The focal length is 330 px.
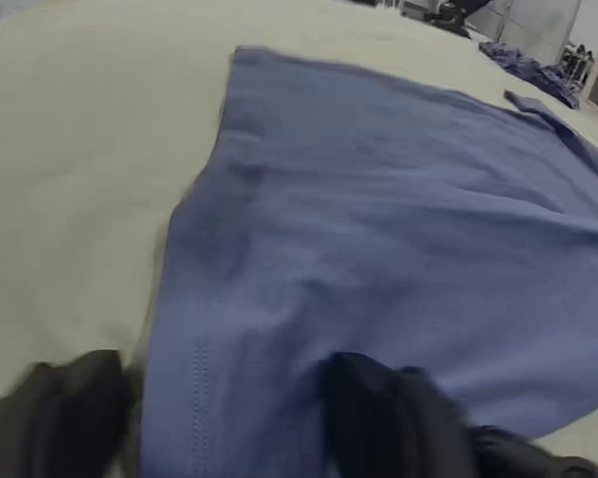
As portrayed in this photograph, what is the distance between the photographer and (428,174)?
205mm

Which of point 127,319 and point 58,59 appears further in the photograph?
point 58,59

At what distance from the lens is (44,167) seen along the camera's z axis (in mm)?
137

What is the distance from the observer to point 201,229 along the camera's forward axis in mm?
135

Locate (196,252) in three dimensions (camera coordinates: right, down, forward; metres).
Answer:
(-0.040, 0.006, 0.126)

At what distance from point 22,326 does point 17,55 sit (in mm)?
359

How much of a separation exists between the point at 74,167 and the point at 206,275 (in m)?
0.099

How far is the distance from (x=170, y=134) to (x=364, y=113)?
0.488 feet

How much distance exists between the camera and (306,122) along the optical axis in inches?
8.58

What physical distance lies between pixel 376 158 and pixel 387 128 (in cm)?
4.7

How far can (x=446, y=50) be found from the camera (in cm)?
55.9

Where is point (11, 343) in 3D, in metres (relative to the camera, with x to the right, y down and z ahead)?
(-0.096, 0.040, 0.081)

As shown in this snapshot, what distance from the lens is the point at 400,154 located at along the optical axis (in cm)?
21.5

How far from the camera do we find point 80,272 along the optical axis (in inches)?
4.23

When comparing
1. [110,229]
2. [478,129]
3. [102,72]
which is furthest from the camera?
[478,129]

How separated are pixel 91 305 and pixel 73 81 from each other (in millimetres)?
218

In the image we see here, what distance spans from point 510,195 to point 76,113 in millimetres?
312

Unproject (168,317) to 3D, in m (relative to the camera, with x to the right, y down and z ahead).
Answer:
(-0.043, 0.027, 0.104)

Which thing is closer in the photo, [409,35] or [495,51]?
[409,35]

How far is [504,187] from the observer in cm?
22.1

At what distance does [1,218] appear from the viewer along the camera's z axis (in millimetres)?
110

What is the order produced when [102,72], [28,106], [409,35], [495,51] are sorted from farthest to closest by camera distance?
1. [495,51]
2. [409,35]
3. [102,72]
4. [28,106]

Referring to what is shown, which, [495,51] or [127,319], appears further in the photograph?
[495,51]
